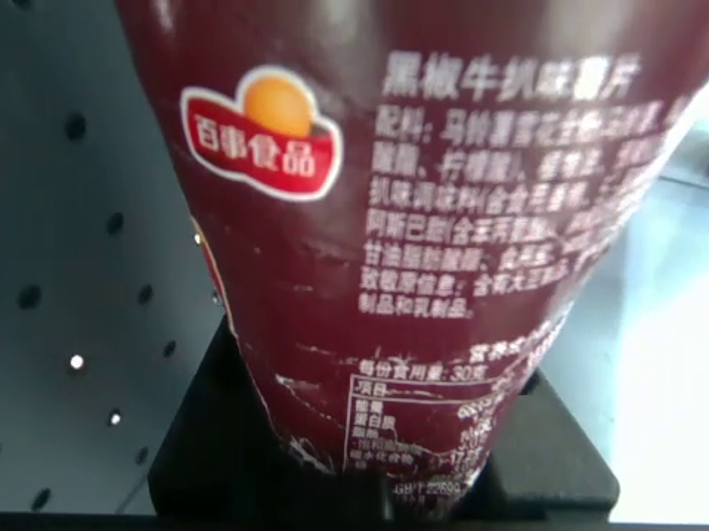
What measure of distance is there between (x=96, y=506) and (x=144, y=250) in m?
0.079

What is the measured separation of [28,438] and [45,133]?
70 mm

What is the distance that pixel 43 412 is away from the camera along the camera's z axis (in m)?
0.108

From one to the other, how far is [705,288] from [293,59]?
36.0 cm

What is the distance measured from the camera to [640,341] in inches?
11.04

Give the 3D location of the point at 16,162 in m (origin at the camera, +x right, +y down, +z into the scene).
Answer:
(-0.063, -0.019, 0.086)

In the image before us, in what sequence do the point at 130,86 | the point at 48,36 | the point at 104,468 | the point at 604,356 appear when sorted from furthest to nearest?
the point at 604,356 > the point at 104,468 > the point at 130,86 > the point at 48,36

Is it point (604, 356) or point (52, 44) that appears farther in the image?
point (604, 356)

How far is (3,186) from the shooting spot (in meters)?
0.085

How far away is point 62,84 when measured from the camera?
9.1cm

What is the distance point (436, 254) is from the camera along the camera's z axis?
0.139 feet

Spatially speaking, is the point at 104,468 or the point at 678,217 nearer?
the point at 104,468

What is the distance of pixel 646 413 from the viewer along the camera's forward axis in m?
0.246

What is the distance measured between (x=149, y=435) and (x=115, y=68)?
11.2 cm

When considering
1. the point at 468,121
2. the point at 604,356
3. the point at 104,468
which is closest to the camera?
the point at 468,121

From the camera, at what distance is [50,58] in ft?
0.285

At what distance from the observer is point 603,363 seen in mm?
267

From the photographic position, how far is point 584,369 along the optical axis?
0.262 meters

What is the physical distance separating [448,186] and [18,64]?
0.085 m

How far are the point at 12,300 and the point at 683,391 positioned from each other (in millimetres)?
292

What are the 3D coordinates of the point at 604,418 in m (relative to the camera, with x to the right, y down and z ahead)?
(0.120, 0.074, 0.242)

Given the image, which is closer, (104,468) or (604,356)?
(104,468)

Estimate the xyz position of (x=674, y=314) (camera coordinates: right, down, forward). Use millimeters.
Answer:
(185, 29, 297)
